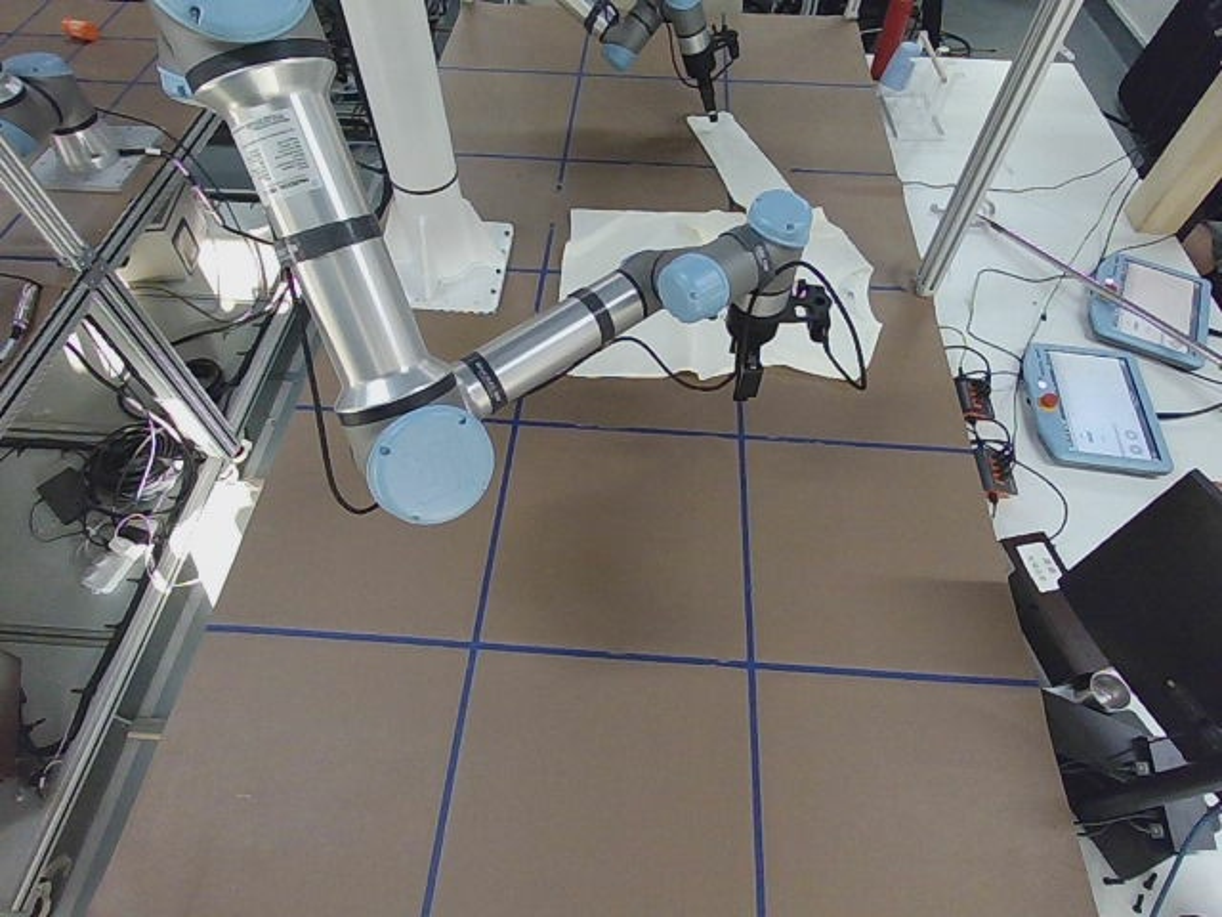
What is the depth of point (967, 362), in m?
1.45
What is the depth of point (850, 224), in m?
1.58
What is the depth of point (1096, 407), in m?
1.37
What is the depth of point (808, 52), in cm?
203.4
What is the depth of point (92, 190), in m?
1.66
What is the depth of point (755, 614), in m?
1.05
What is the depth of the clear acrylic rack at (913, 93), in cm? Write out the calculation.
Edges: (913, 48), (913, 138)
Actual size ≈ 23.7 cm
Size in the image = 138 - 48 = 90 px
Focal length ≈ 710 px
Distance = focal length × actual size / size in the image = 710 × 23.7 / 90 = 187.0 cm
